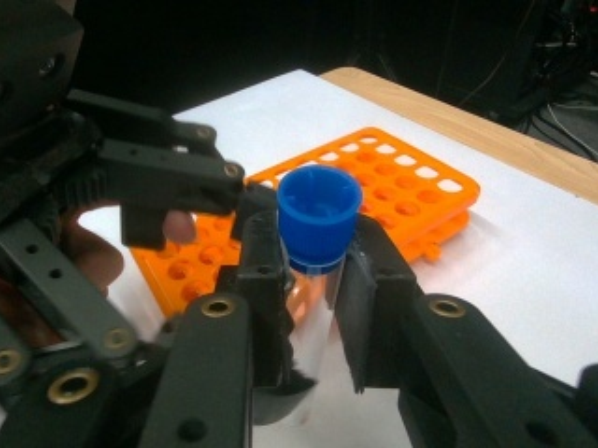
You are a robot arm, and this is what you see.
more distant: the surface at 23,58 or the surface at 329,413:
the surface at 329,413
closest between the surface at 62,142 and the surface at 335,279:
the surface at 335,279
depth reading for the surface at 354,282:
8 centimetres
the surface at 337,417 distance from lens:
24 centimetres
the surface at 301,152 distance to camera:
44 centimetres
